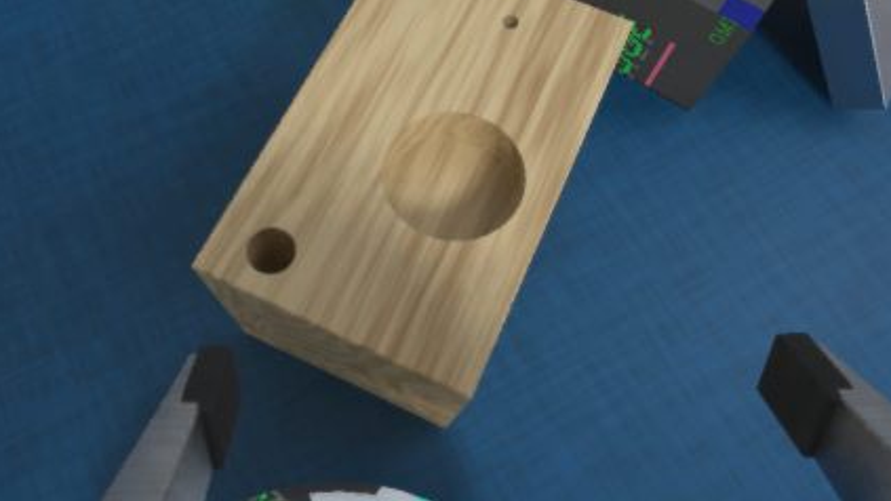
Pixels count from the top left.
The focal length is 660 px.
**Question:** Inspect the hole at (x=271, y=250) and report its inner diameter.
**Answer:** 12mm

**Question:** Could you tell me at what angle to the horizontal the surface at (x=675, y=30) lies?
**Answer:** 90°

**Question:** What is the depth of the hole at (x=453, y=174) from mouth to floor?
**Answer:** 15mm

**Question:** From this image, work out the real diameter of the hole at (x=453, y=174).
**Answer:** 36mm

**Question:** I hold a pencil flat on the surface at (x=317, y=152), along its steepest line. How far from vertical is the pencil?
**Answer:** 90°

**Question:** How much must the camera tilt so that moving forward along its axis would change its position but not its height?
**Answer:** 69°

